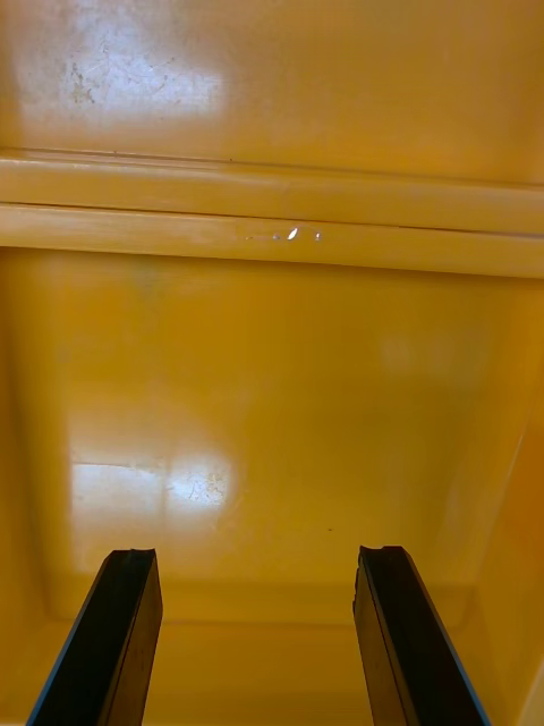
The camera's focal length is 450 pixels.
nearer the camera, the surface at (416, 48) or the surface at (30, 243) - The surface at (30, 243)
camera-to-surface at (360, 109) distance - 20 cm
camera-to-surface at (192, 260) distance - 23 cm
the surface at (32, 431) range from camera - 26 cm
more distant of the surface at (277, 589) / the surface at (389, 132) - The surface at (277, 589)
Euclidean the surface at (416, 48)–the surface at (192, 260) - 14 cm
